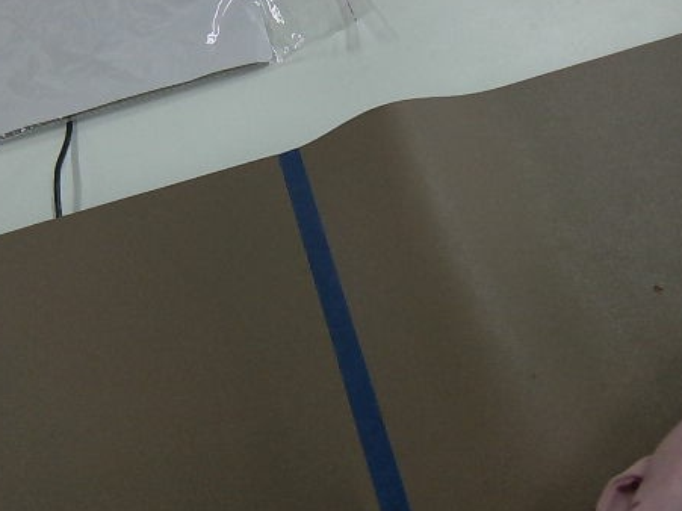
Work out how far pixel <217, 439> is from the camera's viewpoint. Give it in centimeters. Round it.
26 cm
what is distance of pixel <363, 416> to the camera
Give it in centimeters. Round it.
26 cm
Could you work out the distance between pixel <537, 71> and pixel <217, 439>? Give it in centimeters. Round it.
32 cm
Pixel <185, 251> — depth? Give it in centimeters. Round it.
30 cm
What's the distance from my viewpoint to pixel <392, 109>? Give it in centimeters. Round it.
32 cm
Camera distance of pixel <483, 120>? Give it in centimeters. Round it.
32 cm
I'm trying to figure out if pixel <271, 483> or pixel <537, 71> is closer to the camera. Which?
Pixel <271, 483>
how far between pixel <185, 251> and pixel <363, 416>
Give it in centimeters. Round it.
11 cm
